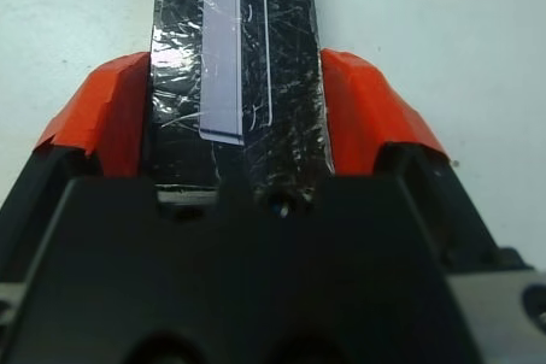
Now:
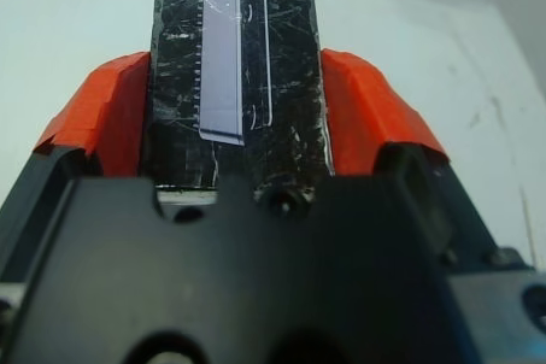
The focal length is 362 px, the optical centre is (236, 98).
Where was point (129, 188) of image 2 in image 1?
on the gripper
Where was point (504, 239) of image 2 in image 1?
[534, 73]
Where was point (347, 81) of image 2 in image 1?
on the gripper
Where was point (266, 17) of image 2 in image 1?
moved
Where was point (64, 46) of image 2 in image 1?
out of view
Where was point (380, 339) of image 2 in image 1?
on the gripper
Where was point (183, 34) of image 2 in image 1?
moved
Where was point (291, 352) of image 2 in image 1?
on the gripper
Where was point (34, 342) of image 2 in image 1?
on the gripper
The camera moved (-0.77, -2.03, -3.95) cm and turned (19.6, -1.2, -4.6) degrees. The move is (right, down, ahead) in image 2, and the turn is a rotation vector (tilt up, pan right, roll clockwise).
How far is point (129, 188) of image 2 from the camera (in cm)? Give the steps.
Match in image 1: it moves with the camera, so can't triangulate
Estimated depth ≈ 5.7 cm
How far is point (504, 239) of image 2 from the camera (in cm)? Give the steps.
Match in image 1: (534, 73)
Lens distortion: small
Without the rotation = (534, 73) rotated by (-19.6, 1.2, 4.6) degrees = (558, 227)
Parallax in x = 558 − 504 = 54 px
Pixels from centre = 558 − 236 = 322 px
Depth = (focal length × move right − pixels from centre × move ahead) ÷ parallax = (362 × (-0.77) − 322 × (-3.95)) ÷ 54 = (-278.74 − (-1271.9)) ÷ 54 = 993.16 ÷ 54 = 18.4 cm
